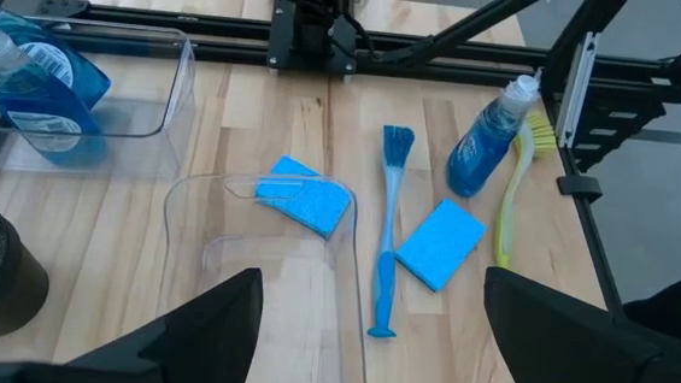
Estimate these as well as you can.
Is the bottle at (x=479, y=152) sitting left or right of the fingertips? -> Right
What's the approach distance from the fingertips to the blue sponge at (x=444, y=239)? -> 0.324 m
Is the target, the blue sponge at (x=444, y=239), left or right of where the fingers are? -> Right
How much does the wrist need to advance for the fingertips to be even with the bottle at (x=479, y=152)? -> 0.342 m
